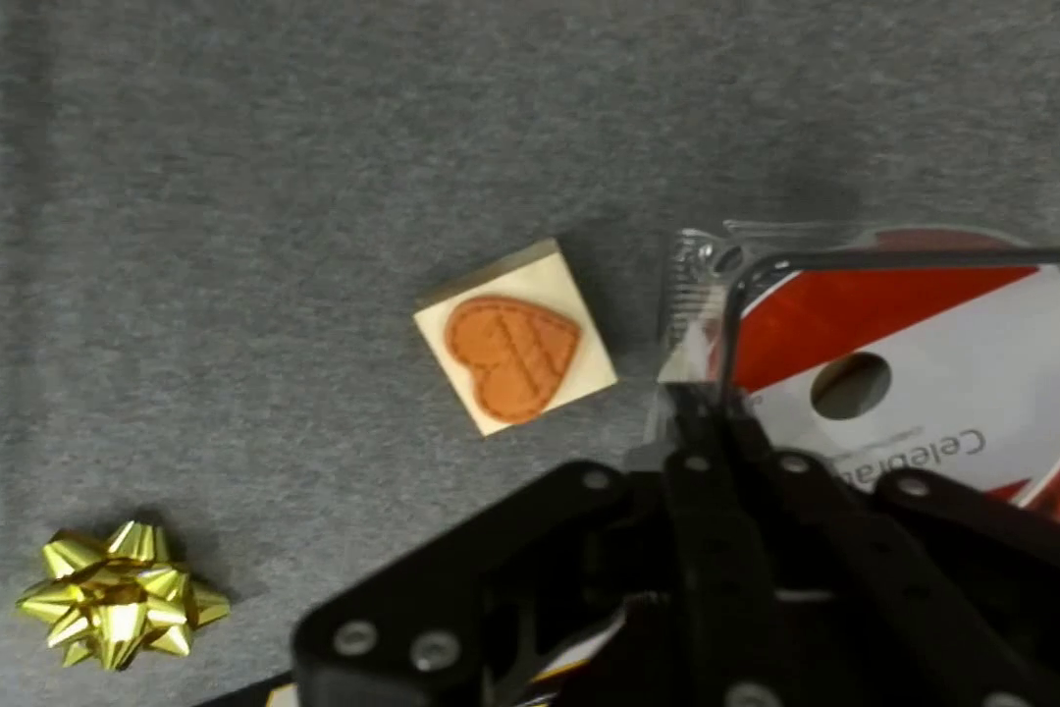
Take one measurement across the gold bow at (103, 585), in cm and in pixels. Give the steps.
Physical size ≈ 6.1 cm
Edges: (56, 534), (165, 653)
Apparent size = √((165 - 56)² + (653 - 534)²) = 161 px
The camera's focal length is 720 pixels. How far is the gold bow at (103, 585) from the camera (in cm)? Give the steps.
Distance = focal length × physical size / apparent size = 720 × 6.1 / 161 = 27.3 cm
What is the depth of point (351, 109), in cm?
21.6
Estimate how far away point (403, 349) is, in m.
0.25
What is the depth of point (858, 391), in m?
0.17
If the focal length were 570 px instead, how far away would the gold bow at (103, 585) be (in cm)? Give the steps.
Distance = focal length × physical size / apparent size = 570 × 6.1 / 161 = 21.6 cm
